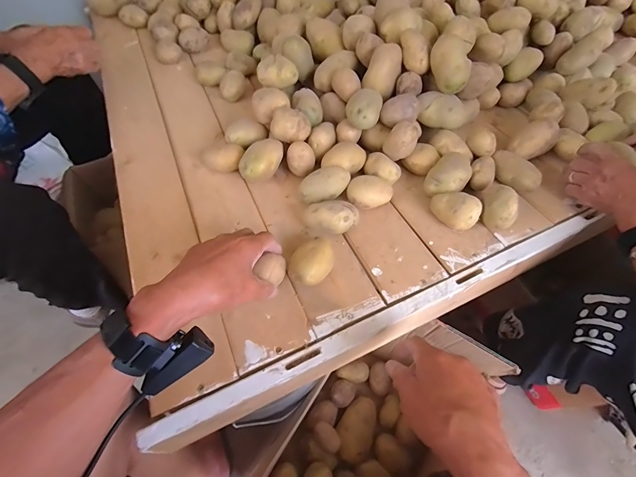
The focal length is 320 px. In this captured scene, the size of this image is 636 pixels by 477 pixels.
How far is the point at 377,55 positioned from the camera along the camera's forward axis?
0.545 m

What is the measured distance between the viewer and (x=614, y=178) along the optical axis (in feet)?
1.476

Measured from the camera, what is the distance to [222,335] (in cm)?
40.5

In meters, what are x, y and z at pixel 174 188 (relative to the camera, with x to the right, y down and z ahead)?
(-0.234, -0.082, 0.540)

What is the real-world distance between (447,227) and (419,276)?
10.1 centimetres

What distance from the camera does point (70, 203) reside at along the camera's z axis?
80.4 centimetres

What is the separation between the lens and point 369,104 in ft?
1.708

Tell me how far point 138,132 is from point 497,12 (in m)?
0.729

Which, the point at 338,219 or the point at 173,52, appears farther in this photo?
the point at 173,52

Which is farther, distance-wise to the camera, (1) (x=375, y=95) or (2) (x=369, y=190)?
(1) (x=375, y=95)

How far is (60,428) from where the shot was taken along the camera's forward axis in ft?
0.836

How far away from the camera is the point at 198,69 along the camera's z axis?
701 millimetres

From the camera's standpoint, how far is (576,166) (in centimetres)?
48.4

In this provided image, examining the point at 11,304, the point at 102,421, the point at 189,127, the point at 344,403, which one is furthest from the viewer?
the point at 11,304

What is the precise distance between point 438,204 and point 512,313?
0.266 metres

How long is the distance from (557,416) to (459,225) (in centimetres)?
62.3

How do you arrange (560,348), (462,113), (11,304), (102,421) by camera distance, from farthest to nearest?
(11,304), (462,113), (560,348), (102,421)

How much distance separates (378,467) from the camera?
66.6 cm

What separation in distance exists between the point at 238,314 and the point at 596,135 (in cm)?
67.9

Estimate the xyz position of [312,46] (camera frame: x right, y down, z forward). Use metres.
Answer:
(-0.010, -0.383, 0.656)

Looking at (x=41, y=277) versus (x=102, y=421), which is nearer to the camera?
(x=102, y=421)

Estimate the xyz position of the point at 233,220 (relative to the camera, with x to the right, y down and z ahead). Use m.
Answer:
(-0.129, -0.027, 0.507)

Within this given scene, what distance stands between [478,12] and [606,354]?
663mm
